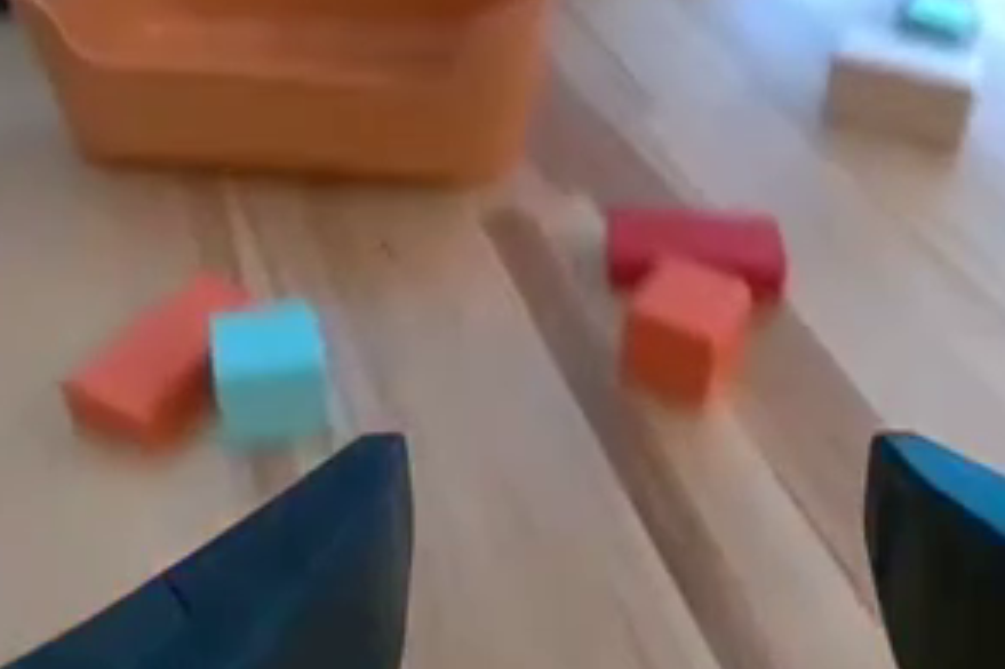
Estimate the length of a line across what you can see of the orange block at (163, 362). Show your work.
True size: about 3.4 cm
Edge pixels: (130, 324), (205, 408)
Size in the image = sqrt((205 - 130)^2 + (408 - 324)^2) = 113 px
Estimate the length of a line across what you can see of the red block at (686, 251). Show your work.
True size: about 5.9 cm
Edge pixels: (609, 246), (784, 259)
Size in the image = sqrt((784 - 609)^2 + (259 - 246)^2) = 175 px
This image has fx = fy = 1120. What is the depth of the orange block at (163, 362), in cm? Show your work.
Depth = focal length * true size / size in the image = 1120 * 3.4 / 113 = 33.7 cm
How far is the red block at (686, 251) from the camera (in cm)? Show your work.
Depth = focal length * true size / size in the image = 1120 * 5.9 / 175 = 37.8 cm
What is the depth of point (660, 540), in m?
0.305
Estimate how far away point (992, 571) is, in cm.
8.1
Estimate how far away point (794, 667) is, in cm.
27.6
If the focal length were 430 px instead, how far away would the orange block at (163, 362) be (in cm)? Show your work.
Depth = focal length * true size / size in the image = 430 * 3.4 / 113 = 12.9 cm
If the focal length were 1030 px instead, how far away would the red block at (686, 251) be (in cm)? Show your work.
Depth = focal length * true size / size in the image = 1030 * 5.9 / 175 = 34.7 cm
